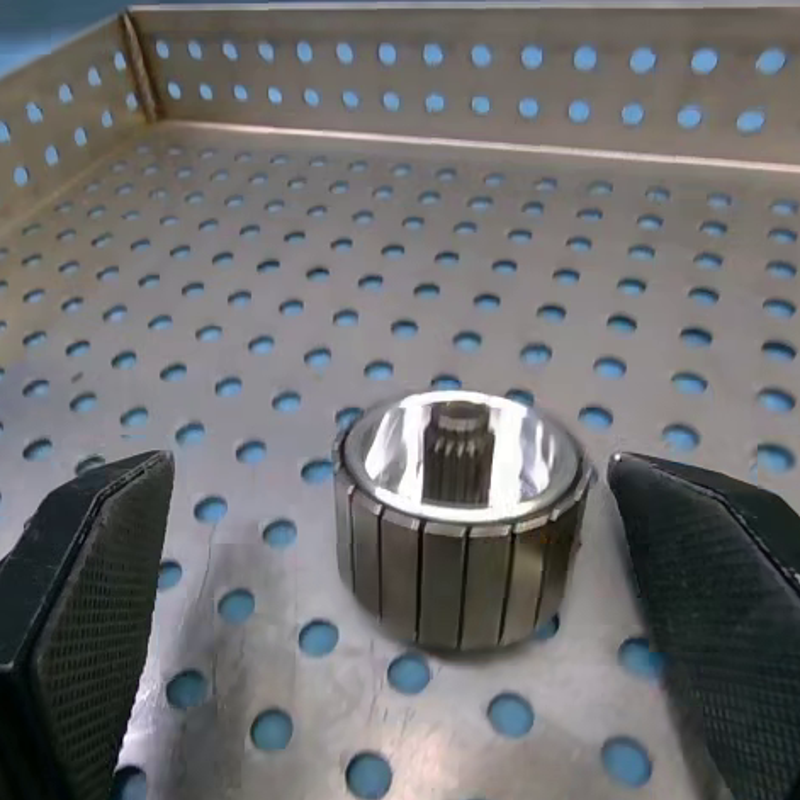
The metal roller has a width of 0.033 m.
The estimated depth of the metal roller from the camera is 0.086 m.
